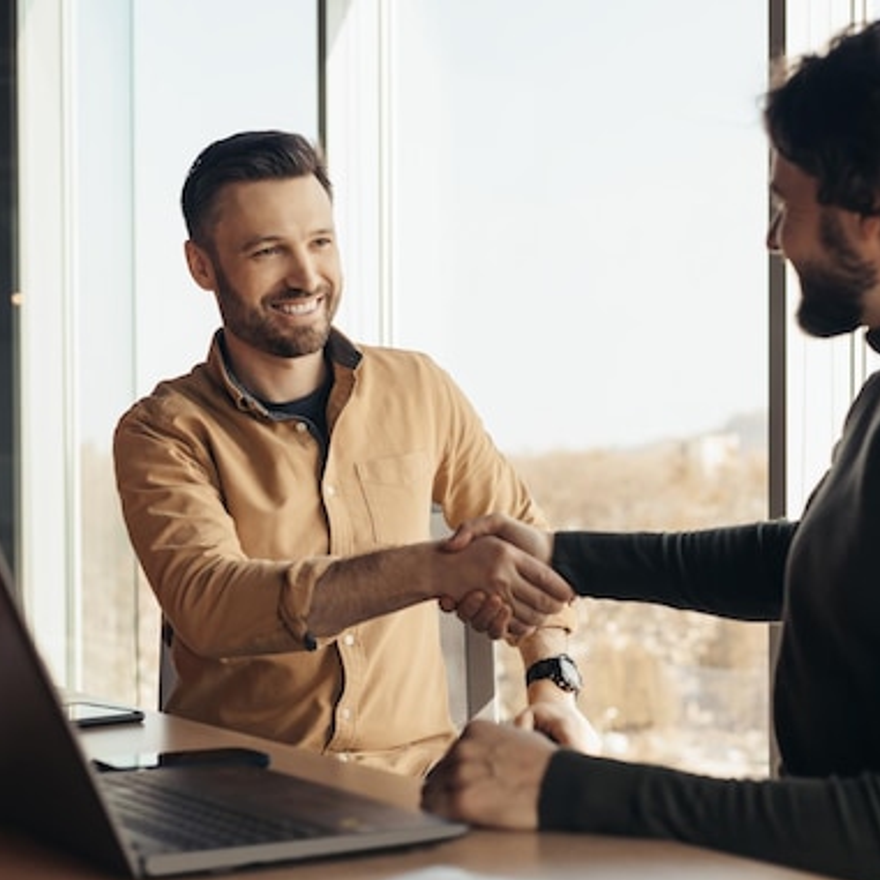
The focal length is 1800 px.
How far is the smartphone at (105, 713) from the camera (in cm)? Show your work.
Edge pixels: (66, 715), (144, 715)
Physical span across the line of sight ≈ 9.1 cm
Span in the image = 144 - 66 = 78 px
Depth = focal length * physical span / span in the image = 1800 * 9.1 / 78 = 210.0 cm
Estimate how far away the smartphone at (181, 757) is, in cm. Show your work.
Edge pixels: (93, 761), (268, 756)
Physical span across the line of sight ≈ 16.7 cm
Span in the image = sqrt((268 - 93)^2 + (761 - 756)^2) = 175 px
Depth = focal length * physical span / span in the image = 1800 * 16.7 / 175 = 171.8 cm
